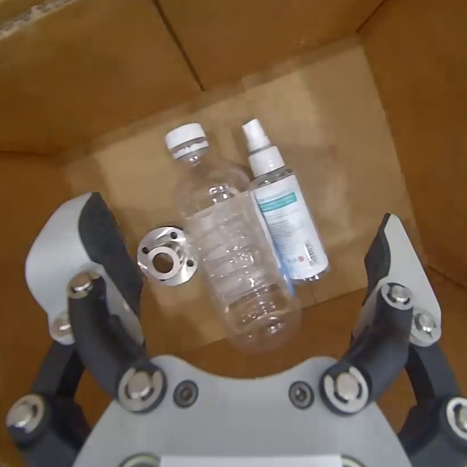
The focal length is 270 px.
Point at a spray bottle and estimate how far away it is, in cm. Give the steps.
Location: (284, 207)
Opposite edges: (248, 121), (312, 280)
Span in pixels = sqrt((312 - 248)^2 + (280 - 121)^2) = 171 px
True span: about 12.7 cm
Depth = focal length * true span / span in pixels = 270 * 12.7 / 171 = 20.1 cm
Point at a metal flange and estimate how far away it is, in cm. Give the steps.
Location: (167, 260)
Opposite edges: (154, 229), (175, 285)
Span in pixels = sqrt((175 - 154)^2 + (285 - 229)^2) = 60 px
True span: about 5.2 cm
Depth = focal length * true span / span in pixels = 270 * 5.2 / 60 = 23.4 cm
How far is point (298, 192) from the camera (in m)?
0.197
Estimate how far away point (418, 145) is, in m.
0.202
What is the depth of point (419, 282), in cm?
8.8
